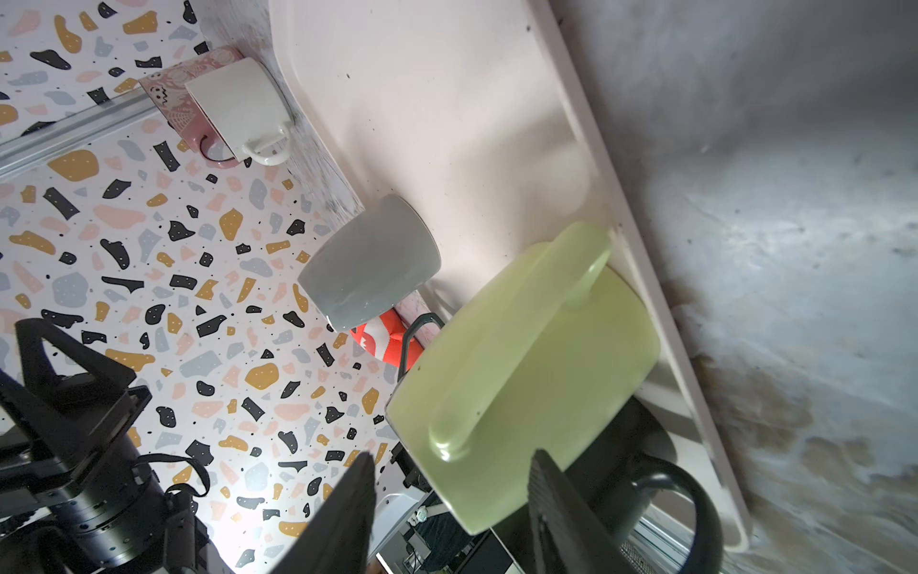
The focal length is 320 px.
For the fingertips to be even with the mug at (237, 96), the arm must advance 13.2 inches.
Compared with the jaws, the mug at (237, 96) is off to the left.
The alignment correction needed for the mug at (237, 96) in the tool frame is 9.4 inches to the left and 4.1 inches up.
